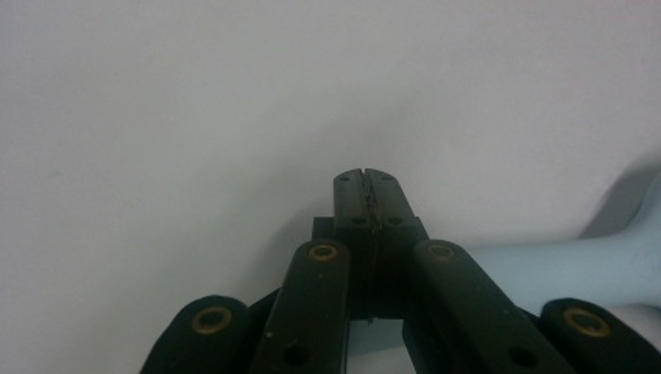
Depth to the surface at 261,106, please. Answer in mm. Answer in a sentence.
It's about 153 millimeters away.
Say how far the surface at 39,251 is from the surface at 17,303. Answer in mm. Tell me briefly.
~20 millimeters
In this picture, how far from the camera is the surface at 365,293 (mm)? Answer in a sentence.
The camera is 81 millimeters from the surface at 365,293.
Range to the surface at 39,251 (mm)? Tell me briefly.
140 millimeters or so.
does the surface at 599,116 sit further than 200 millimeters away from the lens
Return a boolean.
false
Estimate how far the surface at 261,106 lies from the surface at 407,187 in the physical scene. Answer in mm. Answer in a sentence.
It comes to 74 millimeters.
